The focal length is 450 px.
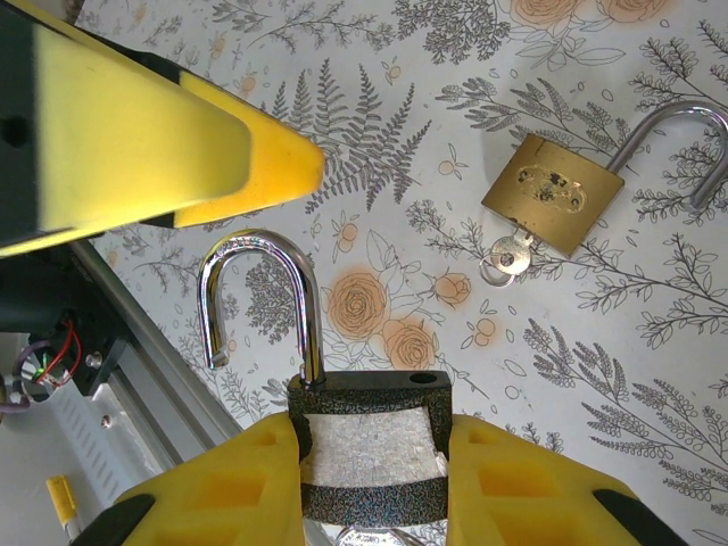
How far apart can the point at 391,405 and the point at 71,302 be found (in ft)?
1.30

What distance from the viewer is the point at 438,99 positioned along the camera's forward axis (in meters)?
0.25

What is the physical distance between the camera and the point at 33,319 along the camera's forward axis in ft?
1.19

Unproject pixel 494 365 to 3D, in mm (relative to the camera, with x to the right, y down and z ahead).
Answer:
(61, 44, 212)

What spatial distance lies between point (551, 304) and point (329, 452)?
150 millimetres

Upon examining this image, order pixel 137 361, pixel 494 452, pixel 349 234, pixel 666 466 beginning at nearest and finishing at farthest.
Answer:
pixel 494 452 → pixel 666 466 → pixel 349 234 → pixel 137 361

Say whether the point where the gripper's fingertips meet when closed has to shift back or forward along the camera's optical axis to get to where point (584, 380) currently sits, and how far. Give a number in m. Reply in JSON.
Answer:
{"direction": "forward", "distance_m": 0.098}

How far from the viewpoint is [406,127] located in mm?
256

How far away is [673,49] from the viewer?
193 millimetres

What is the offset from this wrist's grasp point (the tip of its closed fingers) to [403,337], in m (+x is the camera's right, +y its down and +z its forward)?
(0.018, -0.001, 0.144)

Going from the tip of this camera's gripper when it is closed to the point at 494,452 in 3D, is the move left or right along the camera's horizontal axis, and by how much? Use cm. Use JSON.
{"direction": "right", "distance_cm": 2.0}

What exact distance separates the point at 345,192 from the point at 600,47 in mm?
150

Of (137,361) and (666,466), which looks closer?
(666,466)

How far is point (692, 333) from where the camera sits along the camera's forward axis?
175 mm

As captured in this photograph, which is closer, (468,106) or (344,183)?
(468,106)

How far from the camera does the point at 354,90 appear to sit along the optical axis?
27.9cm

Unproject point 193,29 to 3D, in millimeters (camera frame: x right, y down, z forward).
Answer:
(-149, -209, 378)

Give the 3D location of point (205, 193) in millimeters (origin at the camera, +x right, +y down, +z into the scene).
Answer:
(-34, -16, 92)

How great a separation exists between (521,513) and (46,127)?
3.81 inches

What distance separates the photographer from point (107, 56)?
0.258ft

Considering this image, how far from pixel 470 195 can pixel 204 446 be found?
239 mm

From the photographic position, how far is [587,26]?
8.37 inches

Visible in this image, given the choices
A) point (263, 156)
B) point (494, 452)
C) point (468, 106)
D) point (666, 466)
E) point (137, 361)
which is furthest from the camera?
point (137, 361)

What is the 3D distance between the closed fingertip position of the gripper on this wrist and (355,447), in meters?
0.01

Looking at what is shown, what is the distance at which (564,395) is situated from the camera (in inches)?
7.66

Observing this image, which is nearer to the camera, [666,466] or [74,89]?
[74,89]
